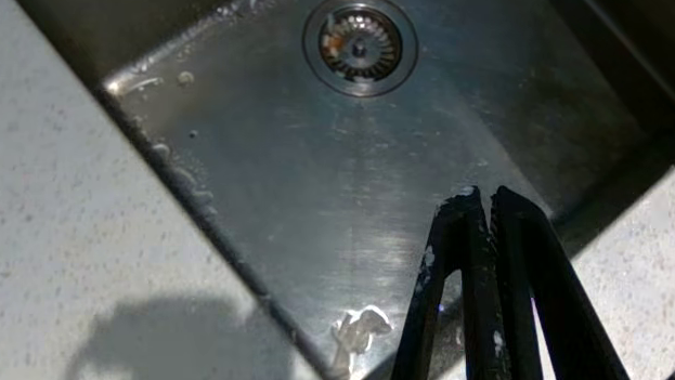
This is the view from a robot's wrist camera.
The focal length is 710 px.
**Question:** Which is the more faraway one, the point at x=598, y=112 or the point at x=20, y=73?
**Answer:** point at x=598, y=112

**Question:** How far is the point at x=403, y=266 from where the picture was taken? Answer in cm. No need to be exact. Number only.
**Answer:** 66

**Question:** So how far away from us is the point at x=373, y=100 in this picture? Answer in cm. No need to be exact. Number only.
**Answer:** 71

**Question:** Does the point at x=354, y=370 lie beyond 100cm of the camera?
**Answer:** No

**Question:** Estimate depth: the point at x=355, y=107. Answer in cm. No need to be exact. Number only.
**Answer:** 71

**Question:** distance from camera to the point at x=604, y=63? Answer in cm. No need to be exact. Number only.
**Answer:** 73

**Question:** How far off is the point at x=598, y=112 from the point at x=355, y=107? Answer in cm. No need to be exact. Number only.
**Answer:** 25

